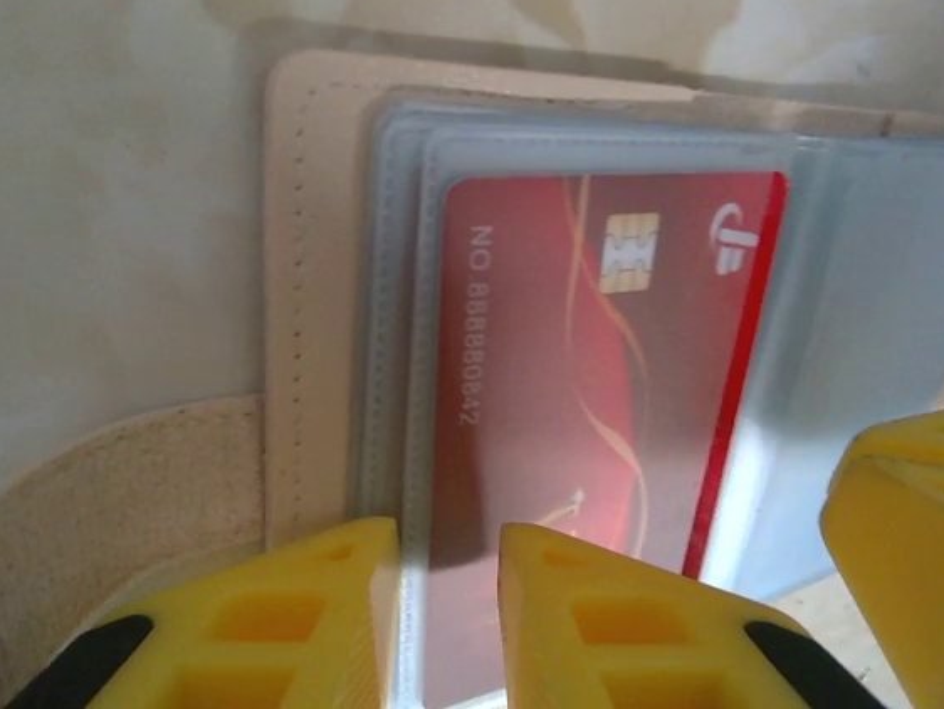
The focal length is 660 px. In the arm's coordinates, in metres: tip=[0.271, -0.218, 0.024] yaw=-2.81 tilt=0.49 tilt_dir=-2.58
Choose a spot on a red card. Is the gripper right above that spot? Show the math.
Red card: pixel (588, 390)
Spot straight below the gripper: (437, 539)
Gap right in the picture ≈ 0.025 m
Gap up in the picture ≈ 0.019 m
Picture right, in the arm's axes = (cos(yaw), sin(yaw)) = (cos(-2.81), sin(-2.81)) = (-0.946, -0.326)
Picture up, in the arm's axes = (-sin(yaw), cos(yaw)) = (0.326, -0.946)
Move = gap right × picture right + gap up × picture up = 0.025 × (-0.946, -0.326) + 0.019 × (0.326, -0.946) = (-0.017, -0.026) m
New position = tip + move = (0.271, -0.218) + (-0.017, -0.026) = (0.254, -0.244) m
Length of the move = √((-0.017)² + (-0.026)²) = 0.031 m
Lined up (within 0.02 m)? 0.031 ≥ 0.02, so no
